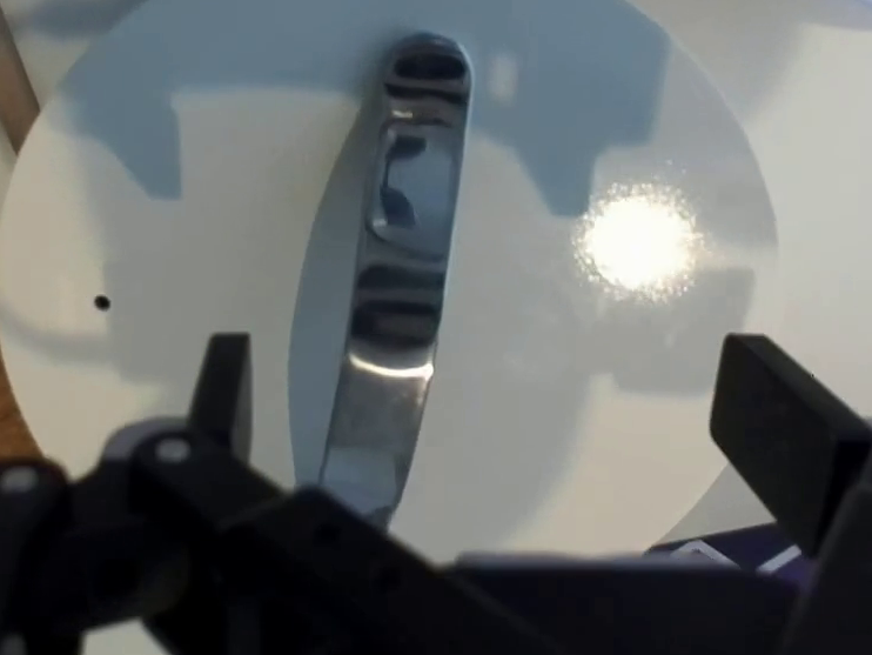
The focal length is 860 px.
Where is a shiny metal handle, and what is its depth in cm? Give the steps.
Pixel: (424, 75)
Edge pixels: (354, 272), (445, 286)
Size in the image = √((445 - 354)² + (286 - 272)²) = 92 px
Physical size ≈ 2.1 cm
Depth = focal length · physical size / size in the image = 860 · 2.1 / 92 = 19.6 cm
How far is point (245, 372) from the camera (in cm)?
14.1
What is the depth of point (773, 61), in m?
0.319
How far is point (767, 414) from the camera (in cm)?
14.1
